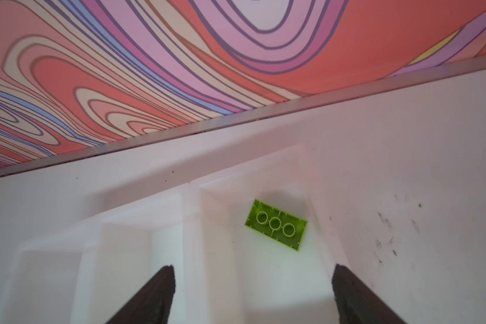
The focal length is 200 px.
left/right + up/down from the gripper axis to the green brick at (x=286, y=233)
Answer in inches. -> To line the gripper up with the green brick at (x=286, y=233) in its own frame, it should move 1.6 in right and 2.8 in down.
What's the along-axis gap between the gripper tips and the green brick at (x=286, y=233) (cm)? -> 9.6 cm in the pointing direction.
